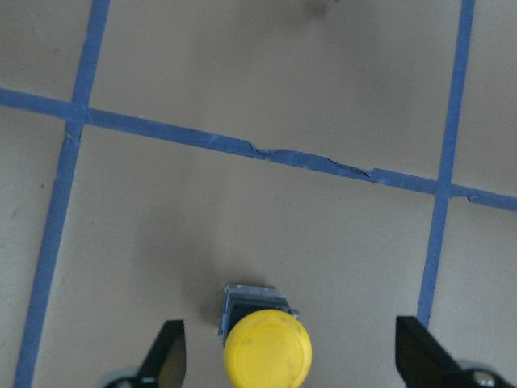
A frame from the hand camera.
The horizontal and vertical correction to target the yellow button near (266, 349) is 0.9cm to the left and 0.9cm down.
